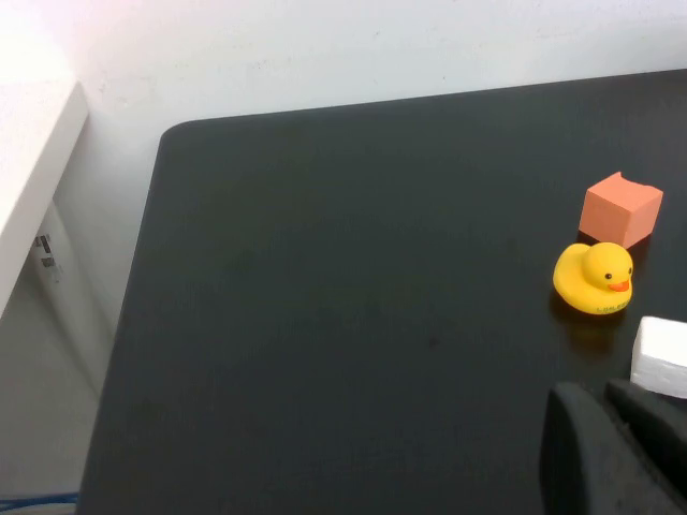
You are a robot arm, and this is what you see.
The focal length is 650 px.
Is the spot at pixel [607, 78] at a shallower depth than the spot at pixel [100, 357]?
Answer:
yep
Find the distance between the spot at pixel [477, 356] and the camera.
Answer:
16 inches
Which is more close to camera, the spot at pixel [551, 320] or the spot at pixel [448, 60]?
Answer:
the spot at pixel [551, 320]
Depth estimate for the spot at pixel [190, 484], please.
Answer:
14 inches
Camera-to-spot at pixel [388, 304] range?
Answer:
18 inches
distance the spot at pixel [551, 320] and the spot at pixel [448, 60]
Answer:
14 inches
